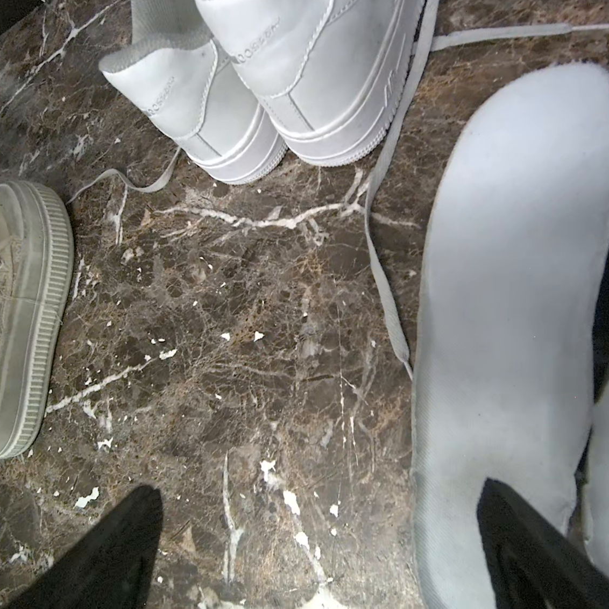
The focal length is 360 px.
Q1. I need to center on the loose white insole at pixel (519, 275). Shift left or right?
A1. right

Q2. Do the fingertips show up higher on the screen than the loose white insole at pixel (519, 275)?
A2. no

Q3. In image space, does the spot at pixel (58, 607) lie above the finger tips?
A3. no

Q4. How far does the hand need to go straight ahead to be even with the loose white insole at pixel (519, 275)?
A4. 3.9 in

